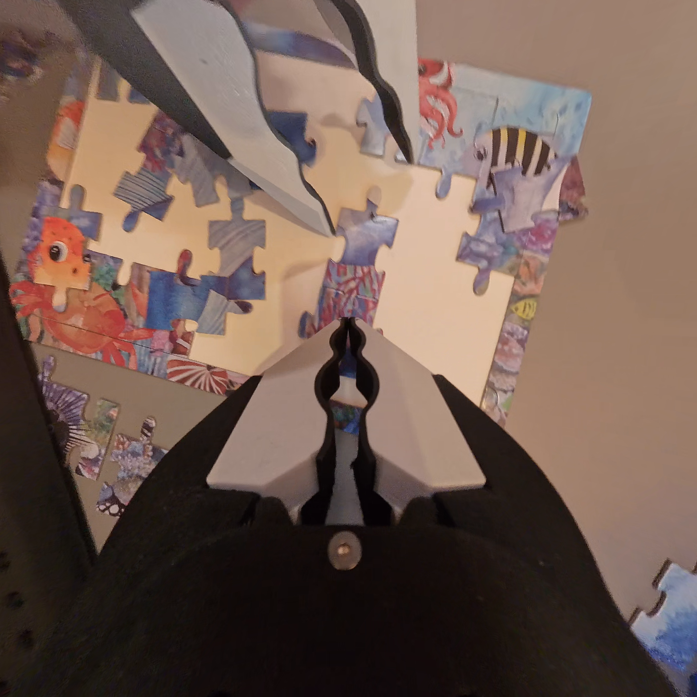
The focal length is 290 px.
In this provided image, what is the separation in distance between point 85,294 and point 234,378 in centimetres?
10.5

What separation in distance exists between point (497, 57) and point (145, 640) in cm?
26.5

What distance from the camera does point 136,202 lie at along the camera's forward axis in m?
0.176

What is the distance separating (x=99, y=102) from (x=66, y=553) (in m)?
0.264

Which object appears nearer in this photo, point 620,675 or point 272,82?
point 620,675

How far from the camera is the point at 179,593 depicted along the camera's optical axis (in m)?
0.044

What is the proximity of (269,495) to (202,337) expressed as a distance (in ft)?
0.448

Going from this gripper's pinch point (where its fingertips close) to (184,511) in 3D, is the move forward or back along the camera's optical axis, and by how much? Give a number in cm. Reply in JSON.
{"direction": "back", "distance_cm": 9.4}

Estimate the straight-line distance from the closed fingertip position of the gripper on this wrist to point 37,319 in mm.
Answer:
192

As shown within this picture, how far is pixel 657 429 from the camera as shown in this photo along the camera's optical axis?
0.158 m

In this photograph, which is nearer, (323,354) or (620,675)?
(620,675)

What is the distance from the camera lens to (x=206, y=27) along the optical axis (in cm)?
8.8

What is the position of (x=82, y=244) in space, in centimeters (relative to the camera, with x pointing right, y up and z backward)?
(-16.1, 6.3, -17.7)

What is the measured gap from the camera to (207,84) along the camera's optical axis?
0.097 metres

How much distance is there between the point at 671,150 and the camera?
6.28 inches

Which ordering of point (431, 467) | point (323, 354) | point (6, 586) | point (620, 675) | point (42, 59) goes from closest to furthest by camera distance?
1. point (620, 675)
2. point (431, 467)
3. point (323, 354)
4. point (6, 586)
5. point (42, 59)

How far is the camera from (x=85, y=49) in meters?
0.178

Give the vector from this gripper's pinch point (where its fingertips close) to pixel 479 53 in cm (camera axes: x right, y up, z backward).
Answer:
(7.4, 15.3, -1.3)

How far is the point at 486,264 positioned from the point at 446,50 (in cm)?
12.5

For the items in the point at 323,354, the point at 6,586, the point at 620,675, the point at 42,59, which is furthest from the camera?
the point at 42,59

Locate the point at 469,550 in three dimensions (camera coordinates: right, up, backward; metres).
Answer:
(0.020, -0.034, -0.049)

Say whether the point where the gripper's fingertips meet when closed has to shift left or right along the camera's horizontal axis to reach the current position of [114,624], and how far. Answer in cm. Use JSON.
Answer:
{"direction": "left", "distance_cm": 3.4}

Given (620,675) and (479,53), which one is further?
(479,53)

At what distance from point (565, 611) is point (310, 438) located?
0.054 metres

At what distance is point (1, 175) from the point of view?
0.181 meters

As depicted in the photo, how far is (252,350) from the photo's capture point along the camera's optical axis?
17.2 cm

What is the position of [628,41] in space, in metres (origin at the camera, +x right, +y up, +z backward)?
(0.154, 0.169, -0.161)
